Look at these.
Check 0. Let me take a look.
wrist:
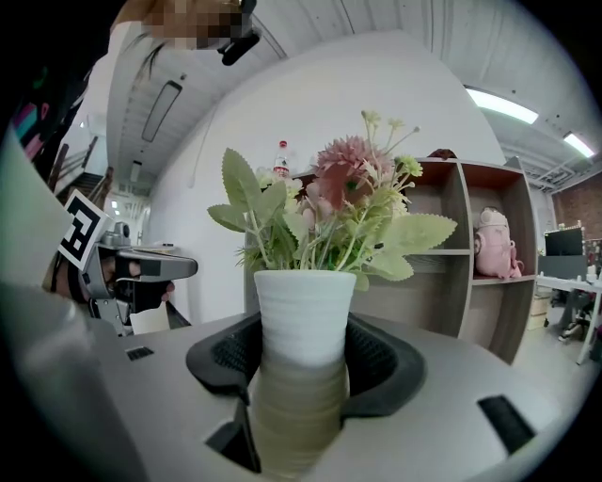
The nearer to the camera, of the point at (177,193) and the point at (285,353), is the point at (285,353).
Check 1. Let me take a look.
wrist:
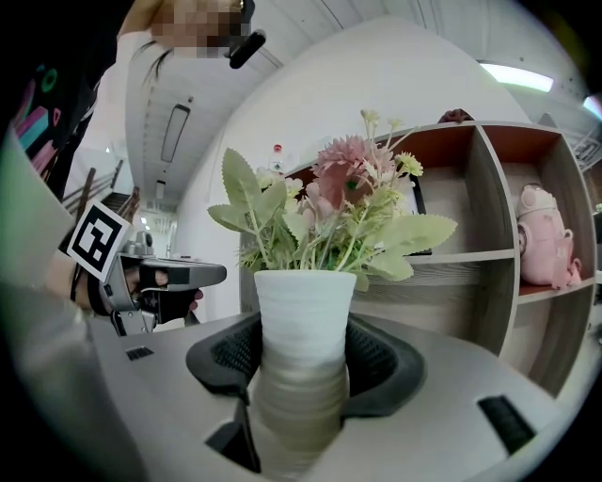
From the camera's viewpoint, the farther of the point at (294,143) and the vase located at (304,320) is the point at (294,143).
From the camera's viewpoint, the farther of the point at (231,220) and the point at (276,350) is the point at (231,220).
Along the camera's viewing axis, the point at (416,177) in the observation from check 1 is 0.281 m out.
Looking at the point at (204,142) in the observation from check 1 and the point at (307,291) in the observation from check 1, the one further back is the point at (204,142) in the observation from check 1.
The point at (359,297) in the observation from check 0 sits 0.426 m from the camera.
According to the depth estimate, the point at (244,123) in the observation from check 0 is 0.848 m from the camera.
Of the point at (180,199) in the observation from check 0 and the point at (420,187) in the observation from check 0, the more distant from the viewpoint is the point at (180,199) in the observation from check 0.
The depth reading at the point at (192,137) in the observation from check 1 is 1.662 m.
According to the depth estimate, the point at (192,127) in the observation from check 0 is 1.546 m from the camera.
